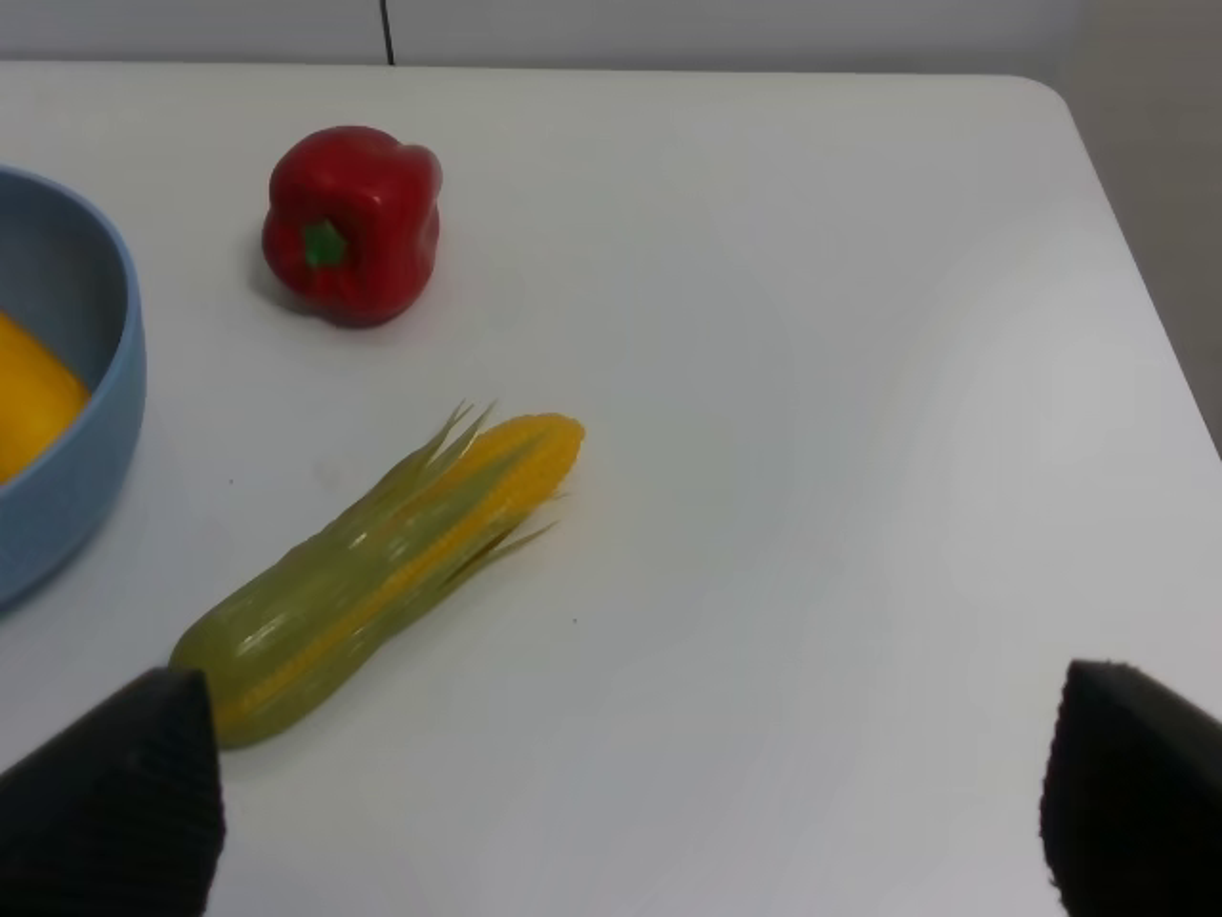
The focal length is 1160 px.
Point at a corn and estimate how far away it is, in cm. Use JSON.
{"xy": [371, 585], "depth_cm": 41.1}
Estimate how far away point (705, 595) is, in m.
0.452
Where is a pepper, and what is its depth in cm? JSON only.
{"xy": [352, 222], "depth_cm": 50.0}
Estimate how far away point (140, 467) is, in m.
0.483
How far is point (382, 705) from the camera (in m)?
0.418
